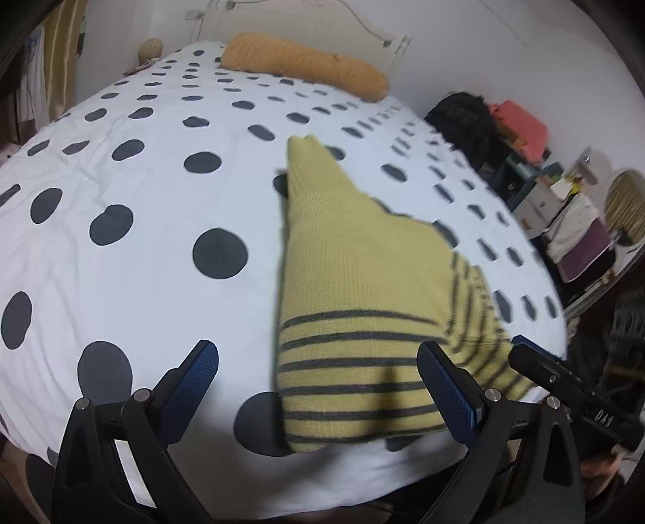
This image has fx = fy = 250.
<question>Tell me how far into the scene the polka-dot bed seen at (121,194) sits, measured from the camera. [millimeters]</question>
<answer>228mm</answer>
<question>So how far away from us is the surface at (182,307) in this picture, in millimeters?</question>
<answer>186mm</answer>
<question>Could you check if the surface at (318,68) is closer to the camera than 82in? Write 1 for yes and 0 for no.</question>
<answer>1</answer>
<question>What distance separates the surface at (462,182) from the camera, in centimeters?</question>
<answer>66.6cm</answer>
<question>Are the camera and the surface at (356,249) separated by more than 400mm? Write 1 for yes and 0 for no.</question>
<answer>0</answer>
